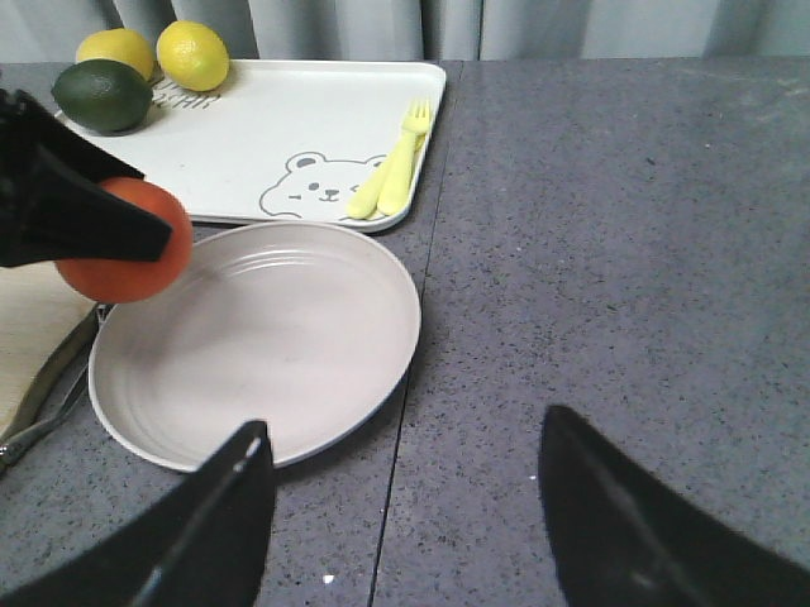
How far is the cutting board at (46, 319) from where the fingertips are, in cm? 38.1 centimeters
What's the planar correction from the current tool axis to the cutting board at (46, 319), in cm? 23.6 centimeters to the left, 9.2 centimeters down
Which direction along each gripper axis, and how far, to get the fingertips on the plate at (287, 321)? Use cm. 7.6 centimeters to the left, 9.1 centimeters down, 27.6 centimeters forward
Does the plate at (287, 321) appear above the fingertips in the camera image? yes
